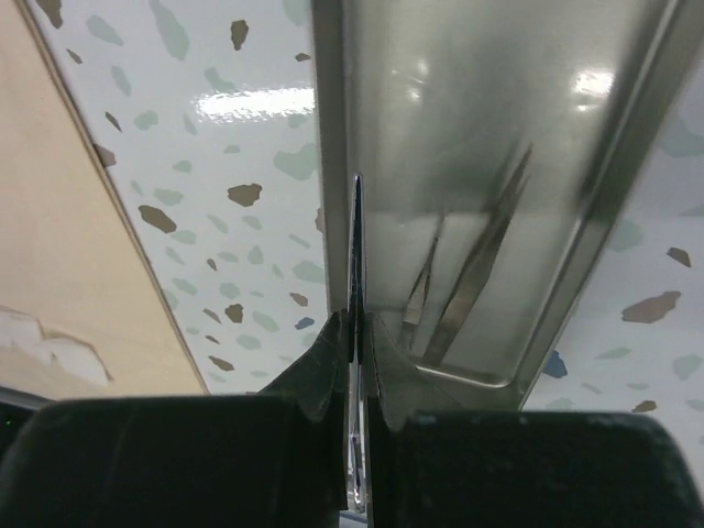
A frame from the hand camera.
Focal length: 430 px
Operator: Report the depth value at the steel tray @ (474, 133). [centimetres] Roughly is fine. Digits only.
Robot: 14
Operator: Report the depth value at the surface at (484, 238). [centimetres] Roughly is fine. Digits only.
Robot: 17
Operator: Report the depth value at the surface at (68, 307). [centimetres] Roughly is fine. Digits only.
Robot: 32
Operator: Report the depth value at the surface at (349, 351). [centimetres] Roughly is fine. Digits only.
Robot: 11
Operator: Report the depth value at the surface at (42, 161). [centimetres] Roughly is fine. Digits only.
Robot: 21
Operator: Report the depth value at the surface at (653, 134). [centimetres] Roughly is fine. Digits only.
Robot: 13
